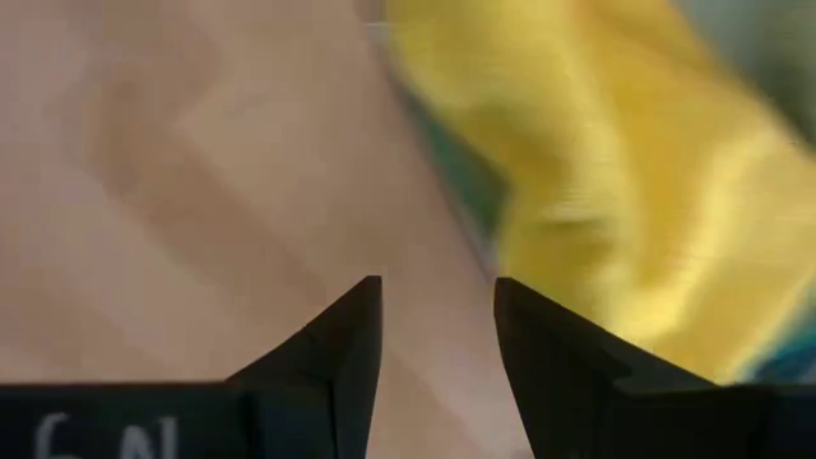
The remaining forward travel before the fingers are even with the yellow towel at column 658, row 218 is 5.1 cm.
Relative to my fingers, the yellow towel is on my right.
